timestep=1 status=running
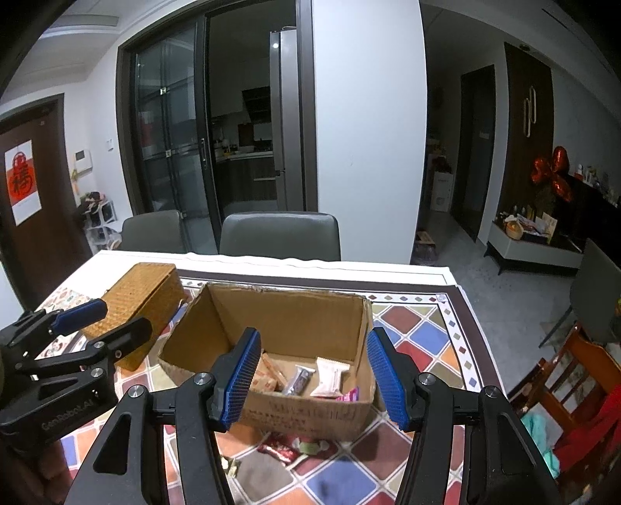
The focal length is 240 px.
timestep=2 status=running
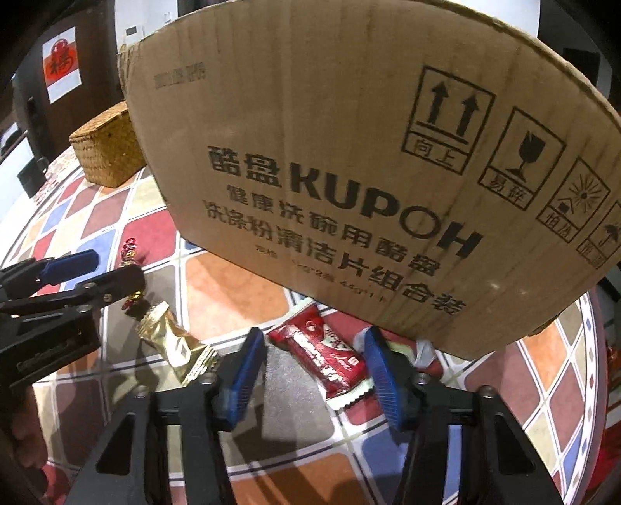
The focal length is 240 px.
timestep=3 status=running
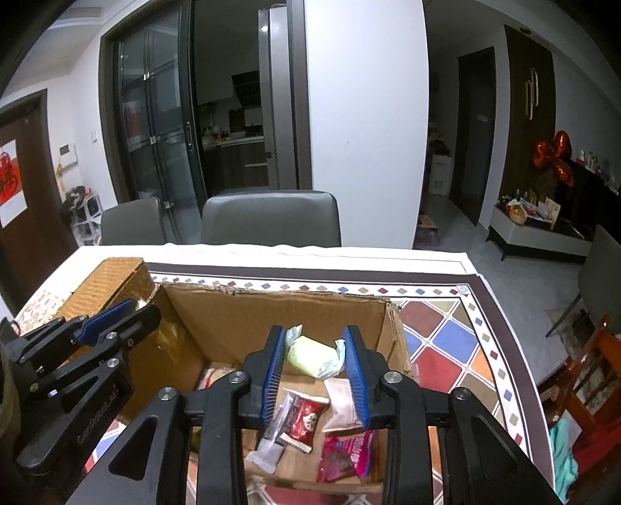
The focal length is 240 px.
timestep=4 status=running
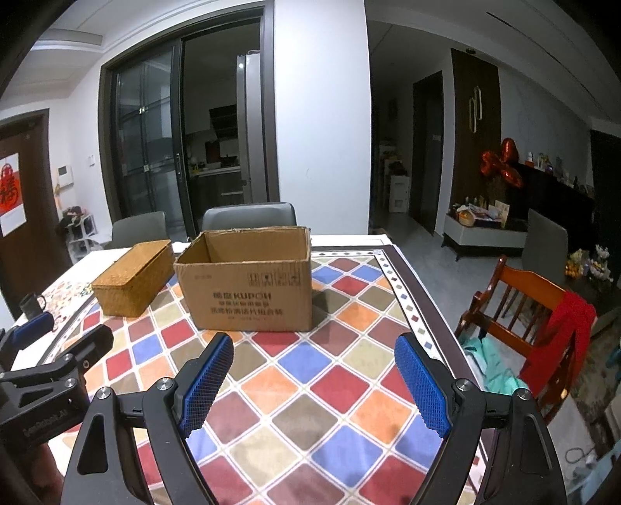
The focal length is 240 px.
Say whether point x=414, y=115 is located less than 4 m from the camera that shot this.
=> yep
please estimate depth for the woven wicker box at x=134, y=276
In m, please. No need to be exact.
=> 0.44
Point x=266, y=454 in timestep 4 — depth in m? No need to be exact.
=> 0.23
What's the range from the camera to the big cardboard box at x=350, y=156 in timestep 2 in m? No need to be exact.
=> 0.06
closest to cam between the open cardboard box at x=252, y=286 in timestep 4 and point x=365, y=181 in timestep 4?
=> open cardboard box at x=252, y=286 in timestep 4
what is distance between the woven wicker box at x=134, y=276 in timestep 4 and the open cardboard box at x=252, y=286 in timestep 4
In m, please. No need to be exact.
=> 0.33
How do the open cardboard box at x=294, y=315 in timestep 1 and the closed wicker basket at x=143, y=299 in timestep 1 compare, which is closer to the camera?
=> open cardboard box
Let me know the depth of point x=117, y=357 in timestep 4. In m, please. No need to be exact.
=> 0.34
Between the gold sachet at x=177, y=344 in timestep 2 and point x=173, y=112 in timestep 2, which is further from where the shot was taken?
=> gold sachet at x=177, y=344 in timestep 2
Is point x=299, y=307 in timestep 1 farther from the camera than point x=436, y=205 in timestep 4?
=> nope
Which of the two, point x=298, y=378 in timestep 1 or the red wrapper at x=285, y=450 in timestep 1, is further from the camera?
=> point x=298, y=378 in timestep 1
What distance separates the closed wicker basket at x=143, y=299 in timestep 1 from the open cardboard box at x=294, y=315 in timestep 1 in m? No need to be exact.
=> 0.32
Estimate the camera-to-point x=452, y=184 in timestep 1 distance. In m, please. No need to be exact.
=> 2.83
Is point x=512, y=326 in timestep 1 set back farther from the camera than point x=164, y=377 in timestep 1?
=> yep
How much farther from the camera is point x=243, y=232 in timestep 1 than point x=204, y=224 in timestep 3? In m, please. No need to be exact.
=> 0.11
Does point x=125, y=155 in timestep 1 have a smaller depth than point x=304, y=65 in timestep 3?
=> nope
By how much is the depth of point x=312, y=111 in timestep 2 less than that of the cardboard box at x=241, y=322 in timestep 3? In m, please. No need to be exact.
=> 0.18
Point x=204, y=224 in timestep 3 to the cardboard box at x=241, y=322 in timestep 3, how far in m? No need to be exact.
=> 0.46
